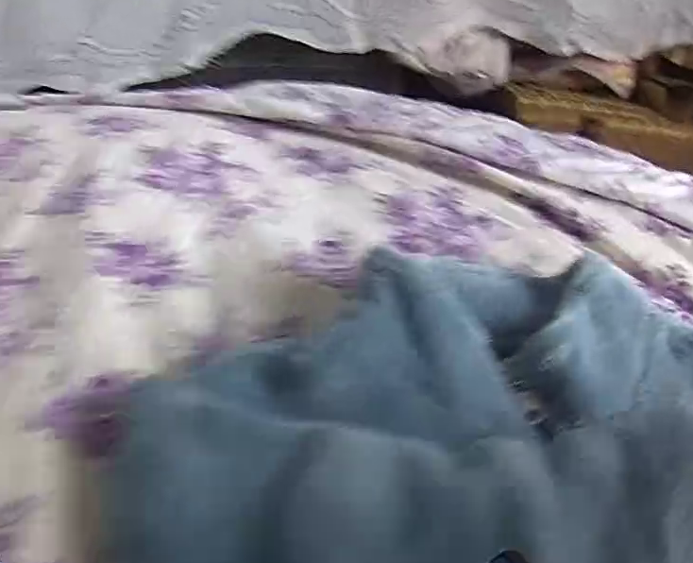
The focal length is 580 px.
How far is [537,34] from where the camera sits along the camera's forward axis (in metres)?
0.53

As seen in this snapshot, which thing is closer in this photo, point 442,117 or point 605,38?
point 442,117

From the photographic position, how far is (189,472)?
17.3 centimetres

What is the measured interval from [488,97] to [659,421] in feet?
1.49

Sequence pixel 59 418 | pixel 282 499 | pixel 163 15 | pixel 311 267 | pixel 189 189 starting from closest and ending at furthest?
pixel 282 499 < pixel 59 418 < pixel 311 267 < pixel 189 189 < pixel 163 15

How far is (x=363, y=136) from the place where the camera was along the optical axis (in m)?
0.41

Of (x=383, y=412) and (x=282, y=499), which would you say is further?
(x=383, y=412)

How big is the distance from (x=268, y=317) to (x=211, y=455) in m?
0.11

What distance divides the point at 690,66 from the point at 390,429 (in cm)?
58.2

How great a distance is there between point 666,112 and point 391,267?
0.52 m

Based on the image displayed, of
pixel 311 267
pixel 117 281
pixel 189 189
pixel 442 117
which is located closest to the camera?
pixel 117 281

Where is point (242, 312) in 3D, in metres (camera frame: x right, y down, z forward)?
(-0.051, 0.015, 0.283)

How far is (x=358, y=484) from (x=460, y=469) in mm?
36

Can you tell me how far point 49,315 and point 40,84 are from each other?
395mm

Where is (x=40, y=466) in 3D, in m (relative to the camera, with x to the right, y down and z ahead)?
(-0.111, 0.065, 0.182)

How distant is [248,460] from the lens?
0.18 meters

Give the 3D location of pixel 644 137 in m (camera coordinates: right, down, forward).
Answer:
(0.327, -0.169, 0.566)

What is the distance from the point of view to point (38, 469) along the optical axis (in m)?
0.18

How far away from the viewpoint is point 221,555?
15.5 cm

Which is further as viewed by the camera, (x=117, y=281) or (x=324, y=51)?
(x=324, y=51)

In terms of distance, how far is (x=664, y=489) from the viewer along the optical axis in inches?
6.91

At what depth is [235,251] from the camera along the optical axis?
1.038 ft

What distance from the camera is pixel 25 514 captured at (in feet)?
0.54
